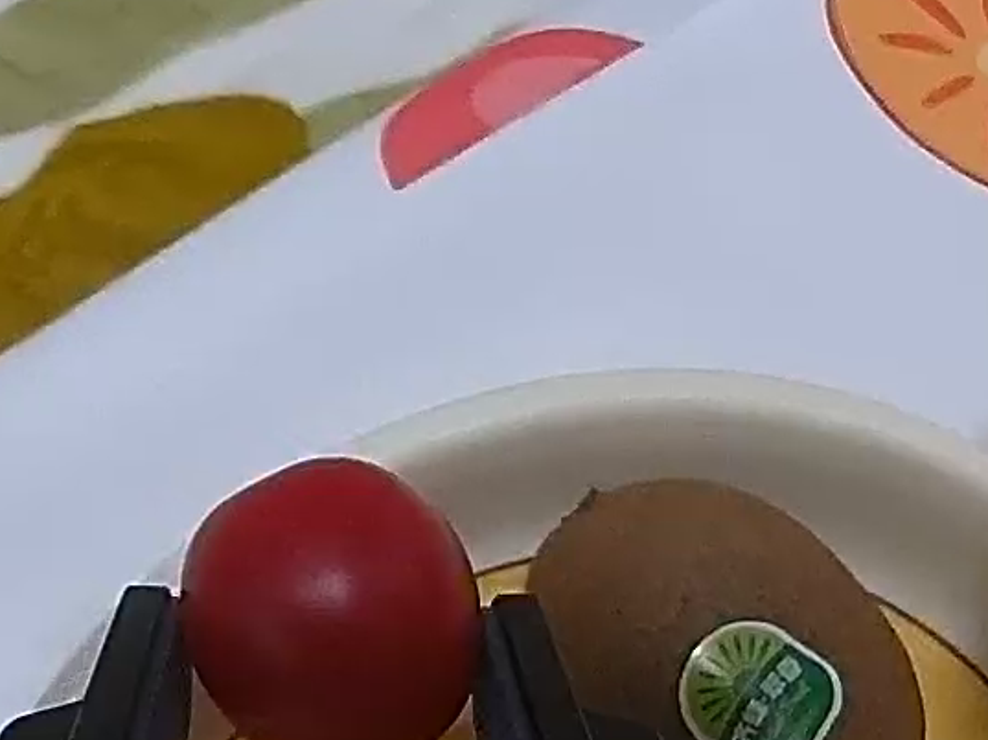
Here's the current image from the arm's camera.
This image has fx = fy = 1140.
Is more or less of the small red fruit at (324, 599) found on the photo's left half than on its right half?

More.

If the image were flipped top to bottom before planning, on which side, right or left, would the small red fruit at (324, 599) appear?

Left.

